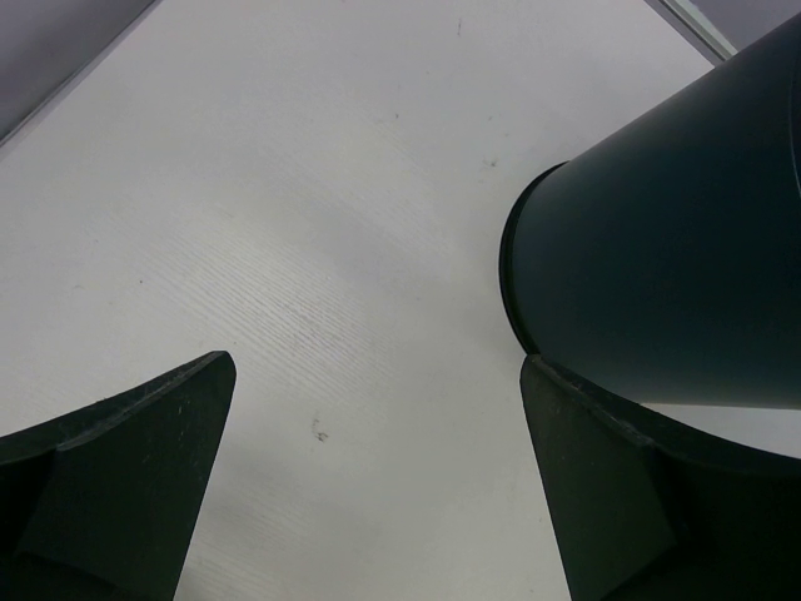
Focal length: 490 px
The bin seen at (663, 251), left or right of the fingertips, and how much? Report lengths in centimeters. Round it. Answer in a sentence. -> I need to move sideways to line up with the bin seen at (663, 251), and the move is 15 centimeters to the right.
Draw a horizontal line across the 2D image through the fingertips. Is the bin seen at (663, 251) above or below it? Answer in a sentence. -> In the 2D image, the bin seen at (663, 251) is above the fingertips.
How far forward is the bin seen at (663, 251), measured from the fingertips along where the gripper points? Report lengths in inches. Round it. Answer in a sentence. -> The along-axis distance from the fingertips to the bin seen at (663, 251) works out to 4 inches.
